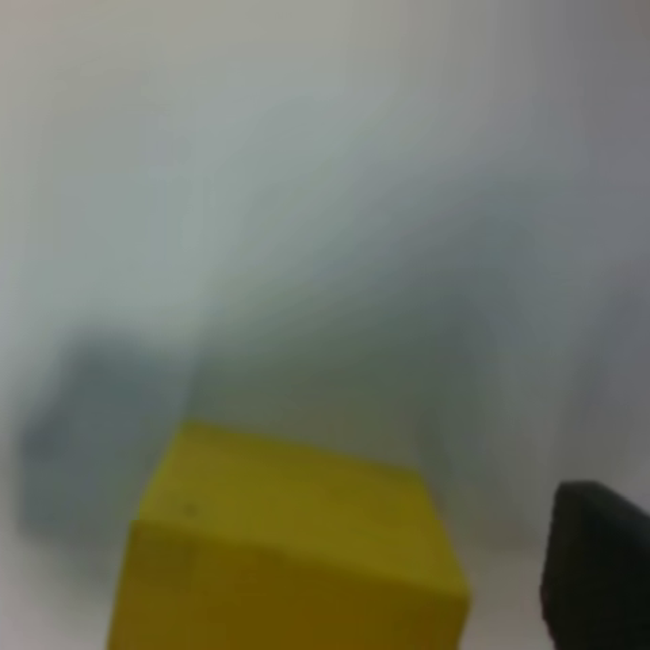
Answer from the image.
Query: How far away is the yellow block from the hand's fingertips?
Result: The fingertips are 0.025 m from the yellow block.
